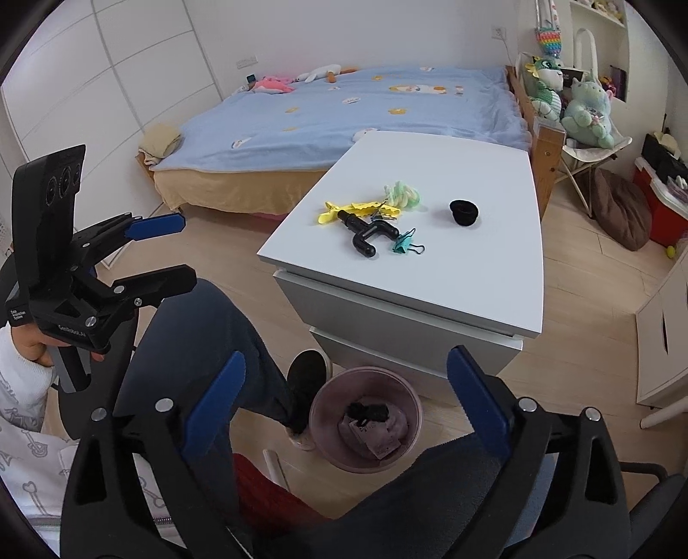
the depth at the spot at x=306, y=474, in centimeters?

Around 54.3 cm.

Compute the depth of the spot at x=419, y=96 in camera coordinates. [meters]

Around 0.887 m.

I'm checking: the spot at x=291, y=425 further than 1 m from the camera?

Nope.

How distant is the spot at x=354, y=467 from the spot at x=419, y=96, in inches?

Around 49.2 in.

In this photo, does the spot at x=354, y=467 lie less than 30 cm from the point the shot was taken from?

Nope.

